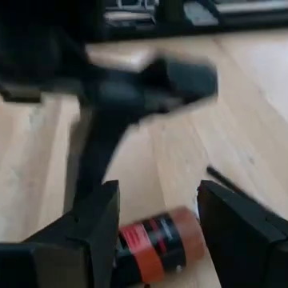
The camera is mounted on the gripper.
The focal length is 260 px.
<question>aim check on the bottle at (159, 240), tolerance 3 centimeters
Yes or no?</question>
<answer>No</answer>
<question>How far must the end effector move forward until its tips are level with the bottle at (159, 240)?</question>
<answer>Around 1.7 centimeters</answer>
